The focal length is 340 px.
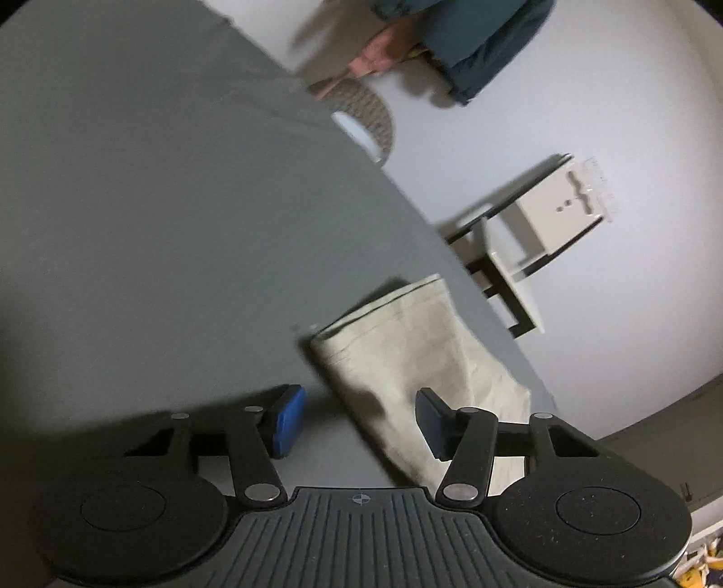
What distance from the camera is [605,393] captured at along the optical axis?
1785 mm

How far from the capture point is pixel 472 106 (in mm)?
1128

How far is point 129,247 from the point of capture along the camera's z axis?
0.389ft

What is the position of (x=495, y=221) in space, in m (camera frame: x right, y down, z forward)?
(0.575, -0.413, 1.355)

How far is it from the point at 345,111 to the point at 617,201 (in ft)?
4.203

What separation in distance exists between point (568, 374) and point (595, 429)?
71.6 cm

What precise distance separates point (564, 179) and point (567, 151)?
0.133 metres

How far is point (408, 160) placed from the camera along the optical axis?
132.8 cm

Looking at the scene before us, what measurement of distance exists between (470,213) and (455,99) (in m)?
0.506

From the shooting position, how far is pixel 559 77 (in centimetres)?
94.6

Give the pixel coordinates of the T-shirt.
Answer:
(406, 353)

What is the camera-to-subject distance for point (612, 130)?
1.004m

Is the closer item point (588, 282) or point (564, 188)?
point (564, 188)

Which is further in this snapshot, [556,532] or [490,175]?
[490,175]

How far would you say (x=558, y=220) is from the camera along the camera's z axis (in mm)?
1253

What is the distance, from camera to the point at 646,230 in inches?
47.19

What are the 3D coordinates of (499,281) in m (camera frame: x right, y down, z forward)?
(0.448, -0.118, 1.049)
